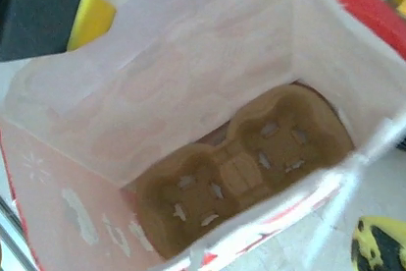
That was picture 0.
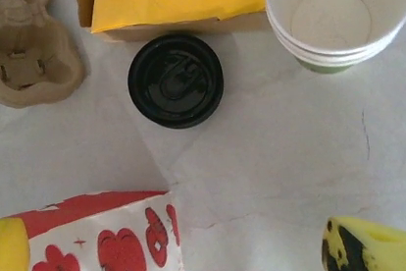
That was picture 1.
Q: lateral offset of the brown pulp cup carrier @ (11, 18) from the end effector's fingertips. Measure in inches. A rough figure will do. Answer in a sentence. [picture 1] The lateral offset of the brown pulp cup carrier @ (11, 18) from the gripper fingertips is 7 inches left.
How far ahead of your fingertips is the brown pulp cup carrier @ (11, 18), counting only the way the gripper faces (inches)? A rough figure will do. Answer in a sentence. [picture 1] The remaining forward travel before the fingers are even with the brown pulp cup carrier @ (11, 18) is 13 inches.
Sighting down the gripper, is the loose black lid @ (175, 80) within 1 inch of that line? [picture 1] No.
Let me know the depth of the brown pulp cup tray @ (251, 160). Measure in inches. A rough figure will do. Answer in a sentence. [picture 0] Seen from the camera, the brown pulp cup tray @ (251, 160) lies at a depth of 15 inches.
